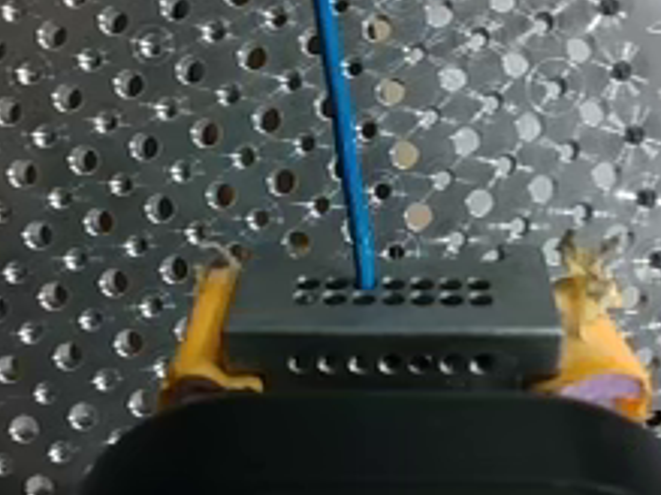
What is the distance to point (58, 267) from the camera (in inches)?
11.71

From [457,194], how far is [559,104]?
0.04 meters

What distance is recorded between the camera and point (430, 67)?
280mm

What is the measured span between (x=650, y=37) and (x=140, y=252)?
0.571ft

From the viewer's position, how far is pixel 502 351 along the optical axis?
0.11 m

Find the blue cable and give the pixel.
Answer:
(336,70)

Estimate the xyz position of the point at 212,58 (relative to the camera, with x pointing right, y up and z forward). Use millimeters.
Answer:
(-37, 59, 287)

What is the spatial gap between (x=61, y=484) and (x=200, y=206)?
0.10 metres

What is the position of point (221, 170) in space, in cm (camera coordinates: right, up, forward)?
(-3.4, 2.4, 29.0)

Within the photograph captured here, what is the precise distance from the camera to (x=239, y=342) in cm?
11.2

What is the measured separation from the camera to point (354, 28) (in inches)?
11.09

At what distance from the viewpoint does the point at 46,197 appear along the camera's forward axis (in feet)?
0.97

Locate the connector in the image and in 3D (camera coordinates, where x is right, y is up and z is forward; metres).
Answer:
[387, 324], at (0.007, -0.009, 0.109)

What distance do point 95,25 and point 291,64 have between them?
0.06 metres

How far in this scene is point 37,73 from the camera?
0.970ft

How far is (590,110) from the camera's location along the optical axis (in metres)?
0.28

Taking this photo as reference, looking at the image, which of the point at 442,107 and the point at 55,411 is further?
the point at 55,411
